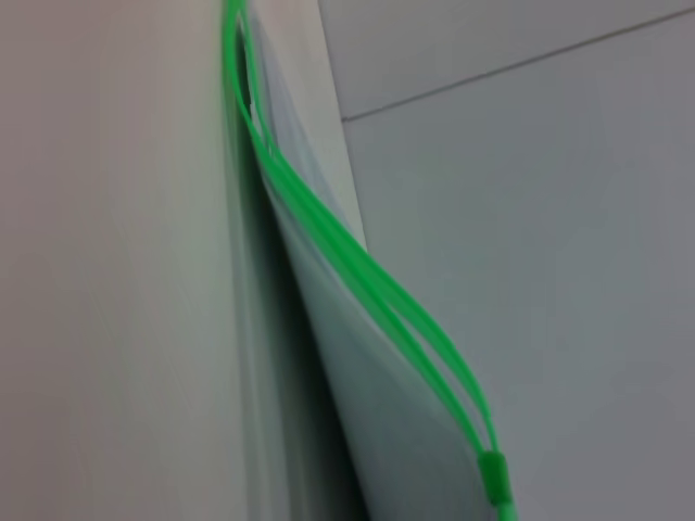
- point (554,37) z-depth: 56.3cm
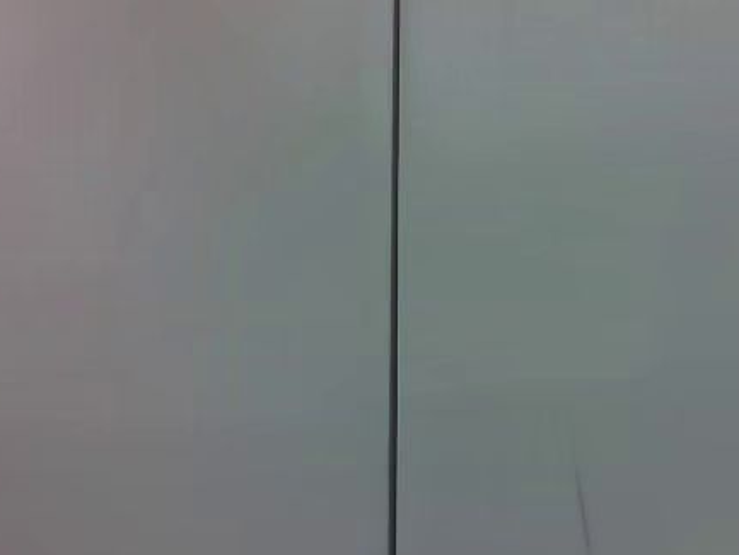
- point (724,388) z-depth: 44.0cm
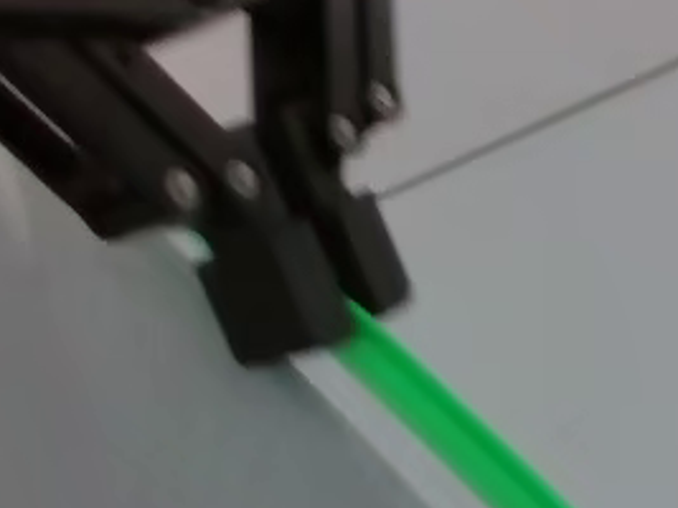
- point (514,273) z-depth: 54.7cm
